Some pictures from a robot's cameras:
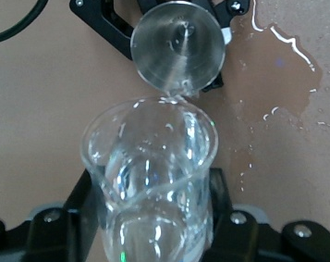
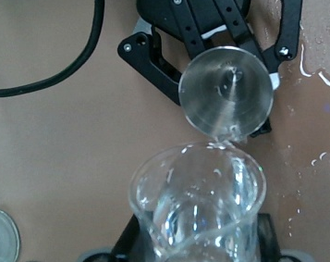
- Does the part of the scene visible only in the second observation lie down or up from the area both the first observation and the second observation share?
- Up.
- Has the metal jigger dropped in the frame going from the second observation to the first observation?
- No.
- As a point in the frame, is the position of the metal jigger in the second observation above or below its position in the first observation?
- Below.
